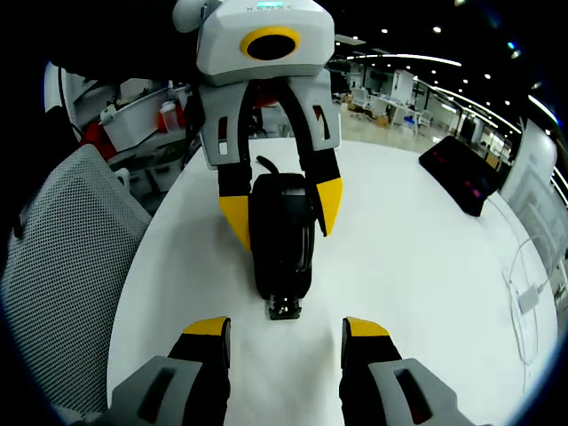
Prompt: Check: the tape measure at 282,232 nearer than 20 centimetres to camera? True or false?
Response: True

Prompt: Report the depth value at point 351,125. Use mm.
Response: 2694 millimetres

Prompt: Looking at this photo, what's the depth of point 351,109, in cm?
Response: 326.7 centimetres

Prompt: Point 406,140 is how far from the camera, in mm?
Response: 2550 millimetres

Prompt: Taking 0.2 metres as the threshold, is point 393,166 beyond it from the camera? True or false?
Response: True

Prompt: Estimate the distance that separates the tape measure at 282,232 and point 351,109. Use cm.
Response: 423.0 centimetres

